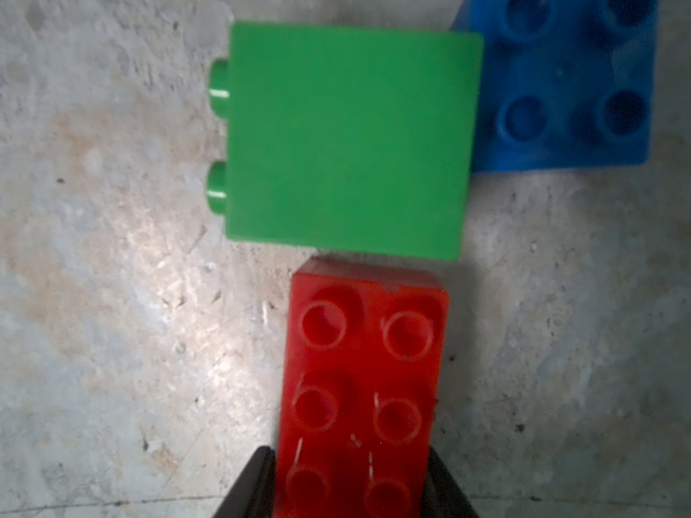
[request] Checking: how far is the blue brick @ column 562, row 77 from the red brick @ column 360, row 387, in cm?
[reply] 6.5cm.
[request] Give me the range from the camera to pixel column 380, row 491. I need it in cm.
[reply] 7.7cm.
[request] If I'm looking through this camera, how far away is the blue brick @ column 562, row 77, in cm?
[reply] 6.6cm.
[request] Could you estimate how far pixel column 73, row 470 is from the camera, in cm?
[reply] 10.2cm.
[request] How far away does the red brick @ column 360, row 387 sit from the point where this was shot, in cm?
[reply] 7.5cm.
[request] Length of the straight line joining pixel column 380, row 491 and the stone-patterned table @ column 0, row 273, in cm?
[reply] 10.9cm.
